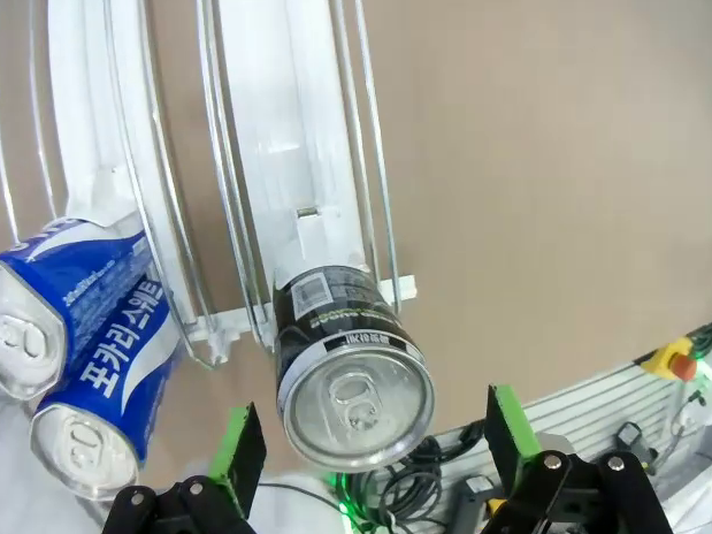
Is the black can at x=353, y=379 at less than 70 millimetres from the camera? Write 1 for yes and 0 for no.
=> 0
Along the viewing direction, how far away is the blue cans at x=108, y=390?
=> Looks like 138 millimetres.
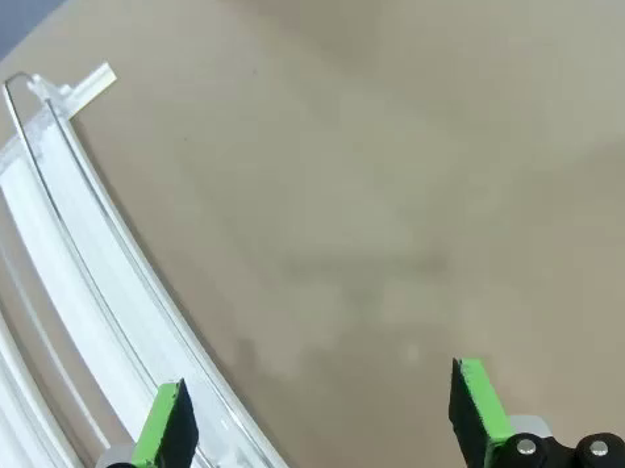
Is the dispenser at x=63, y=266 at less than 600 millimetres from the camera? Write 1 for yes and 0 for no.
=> 1
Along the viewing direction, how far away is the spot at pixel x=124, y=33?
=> Looks like 286 millimetres.
